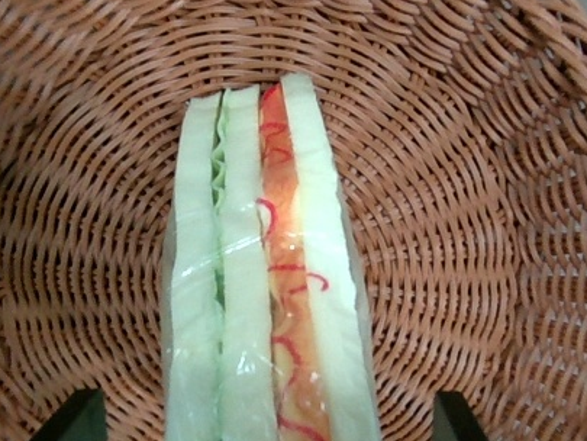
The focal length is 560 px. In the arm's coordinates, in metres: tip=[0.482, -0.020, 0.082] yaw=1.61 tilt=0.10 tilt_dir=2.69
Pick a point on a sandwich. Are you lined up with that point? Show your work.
Sandwich: pixel (268, 332)
Going straight down, the gripper lands at: (273, 405)
Error right in the picture ≈ -0.001 m
Error up in the picture ≈ 0.027 m
Picture right, in the arm's axes = (cos(yaw), sin(yaw)) = (cos(1.61), sin(1.61)) = (-0.039, 0.999)
Picture up, in the arm's axes = (-sin(yaw), cos(yaw)) = (-0.999, -0.039)
Move = error right × picture right + error up × picture up = -0.001 × (-0.039, 0.999) + 0.027 × (-0.999, -0.039) = (-0.027, -0.002) m
New position = tip + move = (0.482, -0.020) + (-0.027, -0.002) = (0.455, -0.022) m
Distance to move = √((-0.027)² + (-0.002)²) = 0.027 m
Lined up (within 0.02 m)? 0.027 ≥ 0.02, so no
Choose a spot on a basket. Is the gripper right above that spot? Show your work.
Basket: pixel (22, 158)
Going straight down, the gripper lands at: (273, 405)
Error right in the picture ≈ -0.100 m
Error up in the picture ≈ 0.075 m
Picture right, in the arm's axes = (cos(yaw), sin(yaw)) = (cos(1.61), sin(1.61)) = (-0.039, 0.999)
Picture up, in the arm's axes = (-sin(yaw), cos(yaw)) = (-0.999, -0.039)
Move = error right × picture right + error up × picture up = -0.100 × (-0.039, 0.999) + 0.075 × (-0.999, -0.039) = (-0.071, -0.103) m
New position = tip + move = (0.482, -0.020) + (-0.071, -0.103) = (0.411, -0.123) m
Distance to move = √((-0.071)² + (-0.103)²) = 0.125 m
Lined up (within 0.02 m)? 0.125 ≥ 0.02, so no
